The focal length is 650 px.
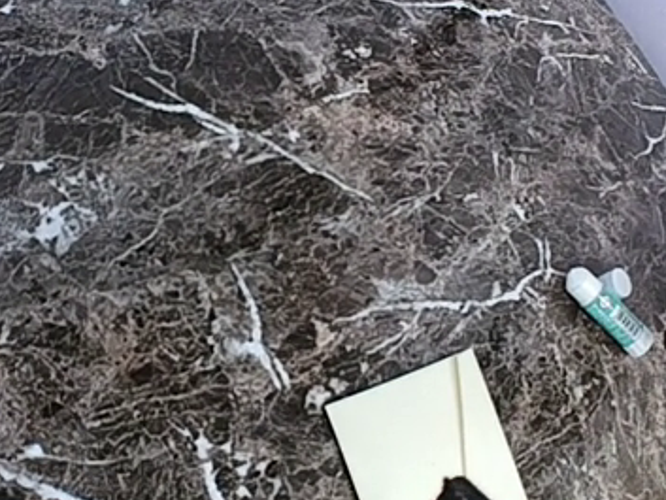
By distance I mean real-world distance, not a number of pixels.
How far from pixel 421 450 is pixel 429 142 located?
213 mm

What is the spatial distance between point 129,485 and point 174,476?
2.2cm

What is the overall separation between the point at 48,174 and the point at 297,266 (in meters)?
0.143

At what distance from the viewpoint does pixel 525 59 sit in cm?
56.6

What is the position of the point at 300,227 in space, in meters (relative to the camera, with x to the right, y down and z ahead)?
(-0.018, -0.013, 0.371)

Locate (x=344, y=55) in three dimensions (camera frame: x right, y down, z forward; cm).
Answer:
(1.0, -13.7, 44.9)

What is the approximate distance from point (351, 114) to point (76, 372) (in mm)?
246

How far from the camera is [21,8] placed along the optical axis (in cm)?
33.8

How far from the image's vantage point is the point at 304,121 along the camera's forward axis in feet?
1.326

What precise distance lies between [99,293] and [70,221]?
40mm

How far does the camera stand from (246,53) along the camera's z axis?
0.405 metres

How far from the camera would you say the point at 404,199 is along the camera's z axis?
41.8 centimetres

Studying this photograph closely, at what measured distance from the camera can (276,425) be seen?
31.7 centimetres

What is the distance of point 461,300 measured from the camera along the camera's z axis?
407 millimetres

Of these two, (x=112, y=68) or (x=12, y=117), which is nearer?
(x=12, y=117)

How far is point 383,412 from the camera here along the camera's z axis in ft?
1.133

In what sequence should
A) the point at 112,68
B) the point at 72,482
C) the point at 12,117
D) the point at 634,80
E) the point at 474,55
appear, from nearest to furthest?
the point at 72,482
the point at 12,117
the point at 112,68
the point at 474,55
the point at 634,80

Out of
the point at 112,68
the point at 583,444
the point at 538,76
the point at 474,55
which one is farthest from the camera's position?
the point at 538,76

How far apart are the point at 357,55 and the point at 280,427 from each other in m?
0.270

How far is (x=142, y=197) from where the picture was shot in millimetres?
330

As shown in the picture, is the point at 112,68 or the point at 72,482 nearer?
the point at 72,482

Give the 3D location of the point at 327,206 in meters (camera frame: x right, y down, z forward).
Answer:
(-0.003, -0.026, 0.386)

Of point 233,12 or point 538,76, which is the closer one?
point 233,12
